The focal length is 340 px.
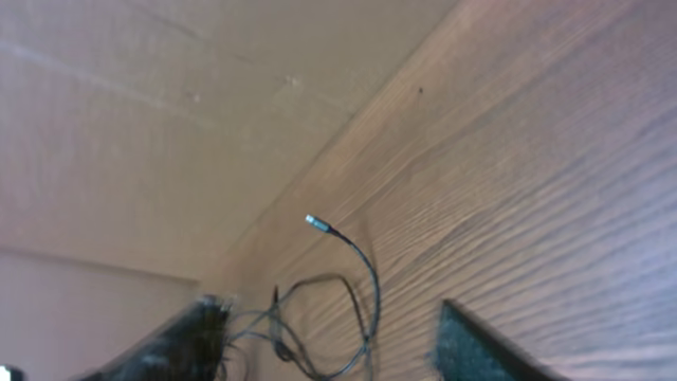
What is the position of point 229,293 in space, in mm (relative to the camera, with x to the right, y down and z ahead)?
(-253, 249, 814)

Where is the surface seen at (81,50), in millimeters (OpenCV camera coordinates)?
(-322, -176, 431)

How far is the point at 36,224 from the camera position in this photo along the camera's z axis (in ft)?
2.526

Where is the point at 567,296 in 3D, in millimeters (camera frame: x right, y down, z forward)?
(159, 74, 233)

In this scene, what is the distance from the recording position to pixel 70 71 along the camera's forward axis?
456mm

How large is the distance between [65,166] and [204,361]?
2.368 ft

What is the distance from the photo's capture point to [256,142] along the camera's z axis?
589 millimetres

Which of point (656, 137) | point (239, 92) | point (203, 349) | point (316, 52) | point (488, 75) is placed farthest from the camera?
point (239, 92)

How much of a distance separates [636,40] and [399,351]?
32.2 centimetres

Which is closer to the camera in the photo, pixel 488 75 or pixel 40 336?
pixel 488 75

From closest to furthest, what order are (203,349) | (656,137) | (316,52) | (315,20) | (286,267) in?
1. (203,349)
2. (656,137)
3. (315,20)
4. (316,52)
5. (286,267)

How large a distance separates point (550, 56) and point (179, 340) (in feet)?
1.123

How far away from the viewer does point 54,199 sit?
27.23 inches

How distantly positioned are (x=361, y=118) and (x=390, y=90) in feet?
0.222

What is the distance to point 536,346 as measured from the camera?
240 mm

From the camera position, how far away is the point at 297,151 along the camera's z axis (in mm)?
612

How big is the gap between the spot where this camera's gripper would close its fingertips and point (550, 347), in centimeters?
21.5

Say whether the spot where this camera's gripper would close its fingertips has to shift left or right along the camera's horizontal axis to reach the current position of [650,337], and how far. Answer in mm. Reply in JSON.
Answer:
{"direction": "right", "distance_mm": 179}

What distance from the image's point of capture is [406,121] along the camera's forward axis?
17.04 inches

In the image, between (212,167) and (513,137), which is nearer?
(513,137)

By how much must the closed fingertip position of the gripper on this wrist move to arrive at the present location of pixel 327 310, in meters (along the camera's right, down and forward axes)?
(-0.011, 0.129, 0.368)

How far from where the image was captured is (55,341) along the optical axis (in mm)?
867

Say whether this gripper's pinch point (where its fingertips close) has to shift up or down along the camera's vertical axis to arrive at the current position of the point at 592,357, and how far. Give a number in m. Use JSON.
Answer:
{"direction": "down", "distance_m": 0.070}

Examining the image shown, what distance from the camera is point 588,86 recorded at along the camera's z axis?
258 millimetres

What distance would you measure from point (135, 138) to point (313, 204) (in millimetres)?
313

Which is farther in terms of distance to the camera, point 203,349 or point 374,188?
point 374,188

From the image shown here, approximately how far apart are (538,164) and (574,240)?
67 millimetres
